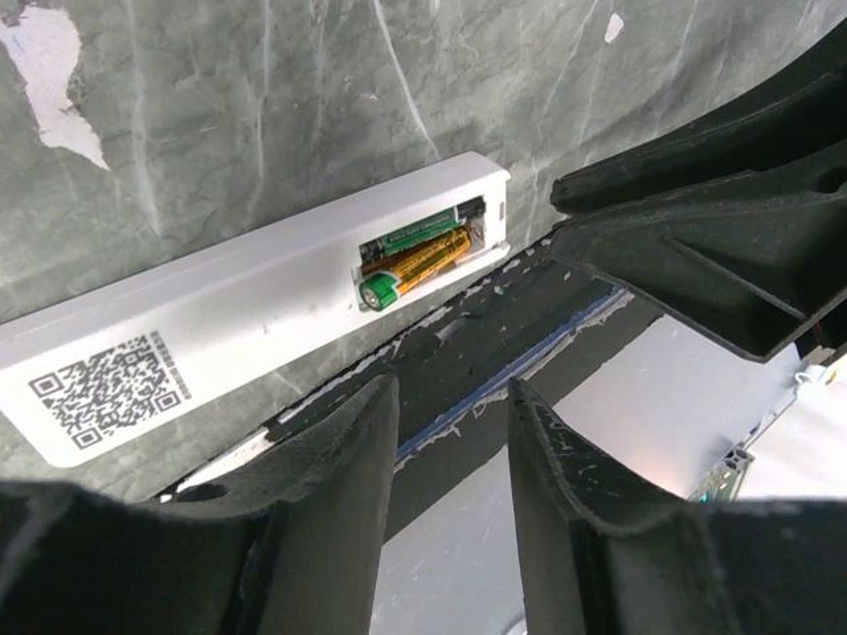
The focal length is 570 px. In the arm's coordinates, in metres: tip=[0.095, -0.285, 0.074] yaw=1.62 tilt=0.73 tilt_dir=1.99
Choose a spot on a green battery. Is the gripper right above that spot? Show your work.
Green battery: at (388, 283)
Where the gripper would land: (363, 310)
Gap right in the picture ≈ 0.006 m
Gap up in the picture ≈ 0.010 m
Picture right, in the arm's axes = (cos(yaw), sin(yaw)) = (cos(1.62), sin(1.62)) = (-0.049, 0.999)
Picture up, in the arm's axes = (-sin(yaw), cos(yaw)) = (-0.999, -0.049)
Move = gap right * picture right + gap up * picture up = 0.006 * (-0.049, 0.999) + 0.010 * (-0.999, -0.049) = (-0.010, 0.006) m
Target = tip + move = (0.095, -0.285) + (-0.010, 0.006) = (0.085, -0.279) m
Length of the move = sqrt((-0.010)^2 + 0.006^2) = 0.012 m
Lined up (within 0.02 m)? 0.012 < 0.02, so yes
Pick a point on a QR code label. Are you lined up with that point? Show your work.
QR code label: at (115, 389)
Where the gripper would land: (363, 310)
Gap right in the picture ≈ -0.069 m
Gap up in the picture ≈ 0.006 m, ignoring height (the point only appears below the landing spot because of the viewpoint)
Picture right, in the arm's axes = (cos(yaw), sin(yaw)) = (cos(1.62), sin(1.62)) = (-0.049, 0.999)
Picture up, in the arm's axes = (-sin(yaw), cos(yaw)) = (-0.999, -0.049)
Move = gap right * picture right + gap up * picture up = -0.069 * (-0.049, 0.999) + 0.006 * (-0.999, -0.049) = (-0.003, -0.069) m
Target = tip + move = (0.095, -0.285) + (-0.003, -0.069) = (0.092, -0.354) m
Length of the move = sqrt((-0.003)^2 + (-0.069)^2) = 0.069 m
Lined up (within 0.02 m)? 0.069 >= 0.02, so no
